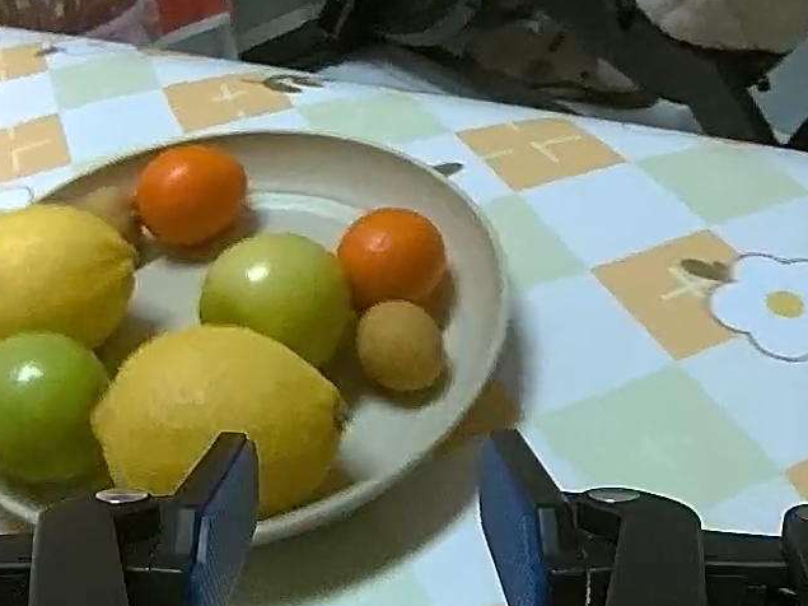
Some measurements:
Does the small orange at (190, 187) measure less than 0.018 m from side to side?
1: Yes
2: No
2
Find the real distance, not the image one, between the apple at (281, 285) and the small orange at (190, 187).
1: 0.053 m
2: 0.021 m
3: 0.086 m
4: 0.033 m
3
